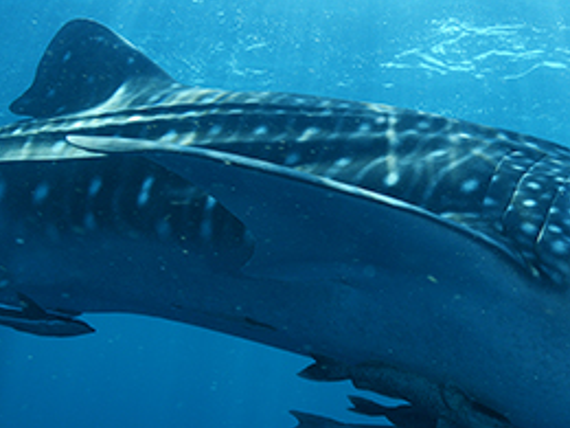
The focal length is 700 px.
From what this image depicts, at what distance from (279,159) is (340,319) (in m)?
0.83

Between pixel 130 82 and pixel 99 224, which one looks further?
pixel 130 82

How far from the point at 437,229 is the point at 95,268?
6.52 ft

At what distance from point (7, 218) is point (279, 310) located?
1.66m

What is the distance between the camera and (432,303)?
2445 millimetres

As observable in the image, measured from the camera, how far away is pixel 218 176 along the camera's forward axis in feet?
7.43

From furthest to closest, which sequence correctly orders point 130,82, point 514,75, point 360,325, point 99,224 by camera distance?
point 514,75 > point 130,82 > point 99,224 > point 360,325

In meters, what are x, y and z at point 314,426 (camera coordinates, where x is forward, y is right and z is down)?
(2.68, 0.12, 0.81)

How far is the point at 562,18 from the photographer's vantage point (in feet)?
54.6

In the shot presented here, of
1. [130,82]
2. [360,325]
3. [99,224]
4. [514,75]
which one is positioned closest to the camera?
[360,325]

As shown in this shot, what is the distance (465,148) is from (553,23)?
15652 millimetres

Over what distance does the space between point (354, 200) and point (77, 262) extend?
1.91 metres

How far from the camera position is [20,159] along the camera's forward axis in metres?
3.68

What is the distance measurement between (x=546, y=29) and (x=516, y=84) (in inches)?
128

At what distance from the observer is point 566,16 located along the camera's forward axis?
16.5 metres

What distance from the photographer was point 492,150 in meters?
3.09

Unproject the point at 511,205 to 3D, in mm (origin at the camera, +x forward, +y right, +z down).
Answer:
(2679, 900, -36)

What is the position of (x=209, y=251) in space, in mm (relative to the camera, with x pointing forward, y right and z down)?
(3003, -304, 155)

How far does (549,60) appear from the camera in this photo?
18.6m

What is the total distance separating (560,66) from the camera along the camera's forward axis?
18.8 m

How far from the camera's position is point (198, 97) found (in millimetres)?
4219

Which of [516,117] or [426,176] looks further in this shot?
[516,117]

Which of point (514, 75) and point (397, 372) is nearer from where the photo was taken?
point (397, 372)
